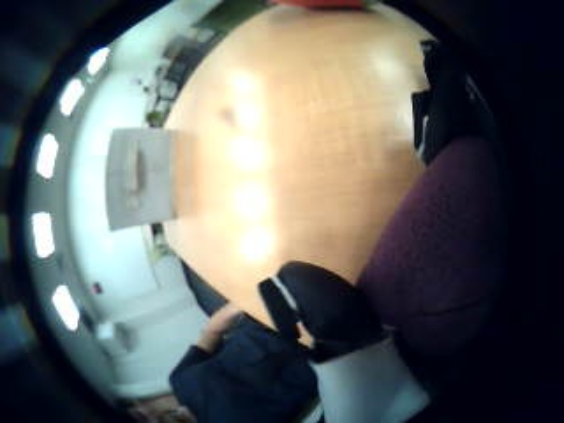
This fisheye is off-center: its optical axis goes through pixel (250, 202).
<question>Check: point (217, 231) nearer than 20 inches to camera?</question>
<answer>Yep.</answer>
<question>Of point (140, 210) and point (207, 154), which one is farther from the camera?</question>
<answer>point (140, 210)</answer>
<question>Does the gap between the lens and point (170, 189) exceed 20 inches?</question>
<answer>Nope.</answer>
<question>What is the distance between the camera and point (145, 136)? I need it in inches. Leave out the unit.</question>
<answer>8.8</answer>
